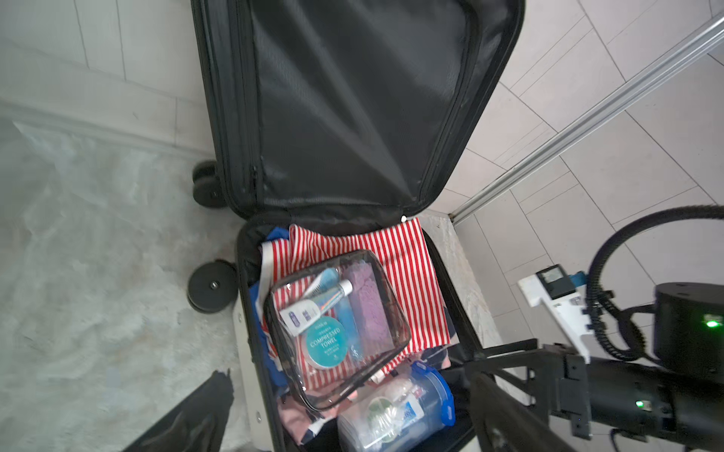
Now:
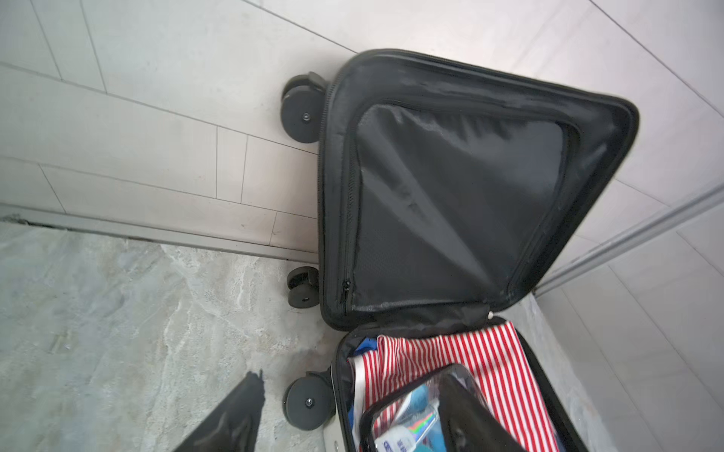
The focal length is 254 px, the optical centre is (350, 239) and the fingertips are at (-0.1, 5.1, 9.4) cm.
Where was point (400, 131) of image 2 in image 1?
out of view
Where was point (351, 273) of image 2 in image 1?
[258, 158]
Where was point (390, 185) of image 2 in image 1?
[286, 49]
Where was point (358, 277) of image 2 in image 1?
[266, 163]
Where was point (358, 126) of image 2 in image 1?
out of view
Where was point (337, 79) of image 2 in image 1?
out of view
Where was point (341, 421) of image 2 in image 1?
[241, 294]
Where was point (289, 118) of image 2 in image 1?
out of view
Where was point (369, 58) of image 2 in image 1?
out of view
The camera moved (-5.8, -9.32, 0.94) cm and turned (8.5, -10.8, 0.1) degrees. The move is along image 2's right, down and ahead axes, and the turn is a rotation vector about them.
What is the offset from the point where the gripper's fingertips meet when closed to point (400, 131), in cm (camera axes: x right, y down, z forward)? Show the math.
In image 1: out of view, so can't triangulate
Depth by eye ≈ 27.4 cm
Right of the camera ≈ 5.4 cm
Down from the camera ≈ -11.0 cm
From the fingertips = (right, down, depth) - fingertips = (5.4, -11.0, 27.4) - (-0.1, 5.1, 9.4) = (5.5, -16.1, 18.0) cm
Between the fingers? no
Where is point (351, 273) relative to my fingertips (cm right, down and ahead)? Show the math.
In image 1: (258, 158)
Lens distortion: small, but non-square pixels can throw off triangulation
Depth by eye ≈ 35.2 cm
Right of the camera ≈ 0.2 cm
Down from the camera ≈ 4.4 cm
From the fingertips = (right, down, depth) - fingertips = (0.2, 4.4, 35.2) - (-0.1, 5.1, 9.4) = (0.3, -0.7, 25.8) cm
Between the fingers? no
